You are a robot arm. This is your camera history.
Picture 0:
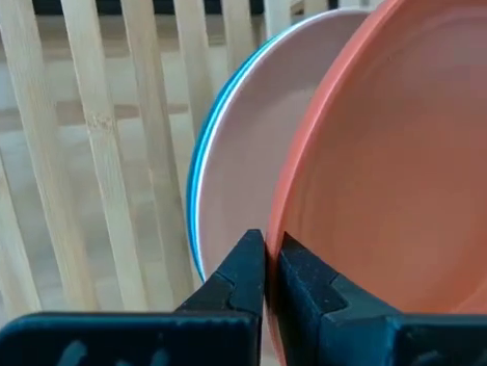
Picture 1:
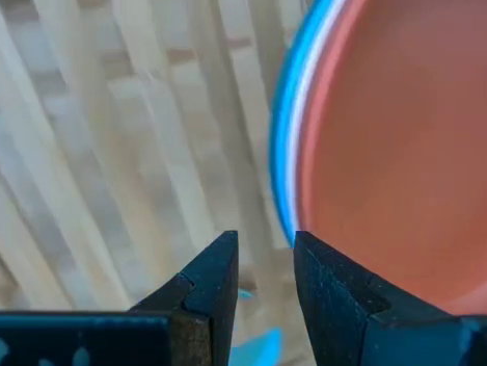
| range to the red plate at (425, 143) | 171mm |
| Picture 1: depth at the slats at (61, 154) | 265mm |
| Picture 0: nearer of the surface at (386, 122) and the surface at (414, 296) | The surface at (386, 122) |
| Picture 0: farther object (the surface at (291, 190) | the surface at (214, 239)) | The surface at (214, 239) |
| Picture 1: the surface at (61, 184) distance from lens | 271mm |
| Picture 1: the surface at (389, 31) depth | 139mm |
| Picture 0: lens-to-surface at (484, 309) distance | 176mm |
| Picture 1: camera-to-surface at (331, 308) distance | 76mm |
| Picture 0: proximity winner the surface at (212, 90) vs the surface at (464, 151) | The surface at (464, 151) |
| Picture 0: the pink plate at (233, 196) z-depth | 168mm |
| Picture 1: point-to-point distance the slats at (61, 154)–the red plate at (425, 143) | 255mm |
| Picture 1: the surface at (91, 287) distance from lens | 303mm |
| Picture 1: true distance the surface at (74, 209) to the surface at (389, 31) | 261mm |
